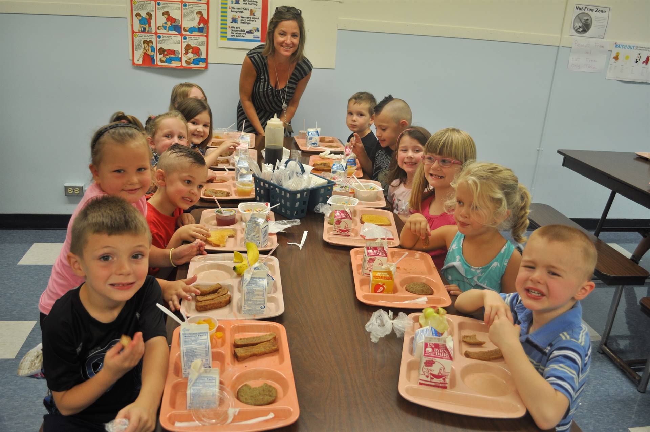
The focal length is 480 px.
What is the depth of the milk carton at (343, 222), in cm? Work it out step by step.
Endpoints: (343, 205), (344, 236)
Actual span ≈ 12.7 cm
Span in pixels = sqrt((344 - 343)^2 + (236 - 205)^2) = 31 px
Distance = focal length * actual span / span in pixels = 480 * 12.7 / 31 = 196.6 cm
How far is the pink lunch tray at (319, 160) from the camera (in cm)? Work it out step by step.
Endpoints: (308, 162), (361, 167)
Actual span ≈ 33.7 cm
Span in pixels = sqrt((361 - 308)^2 + (167 - 162)^2) = 53 px
Distance = focal length * actual span / span in pixels = 480 * 33.7 / 53 = 305.2 cm
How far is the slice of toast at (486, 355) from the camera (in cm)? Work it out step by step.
Endpoints: (464, 356), (502, 353)
Actual span ≈ 10.0 cm
Span in pixels = sqrt((502 - 464)^2 + (356 - 353)^2) = 38 px
Distance = focal length * actual span / span in pixels = 480 * 10.0 / 38 = 126.3 cm
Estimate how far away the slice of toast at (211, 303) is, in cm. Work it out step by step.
Endpoints: (195, 308), (230, 298)
Actual span ≈ 10.8 cm
Span in pixels = sqrt((230 - 195)^2 + (308 - 298)^2) = 36 px
Distance = focal length * actual span / span in pixels = 480 * 10.8 / 36 = 144.0 cm
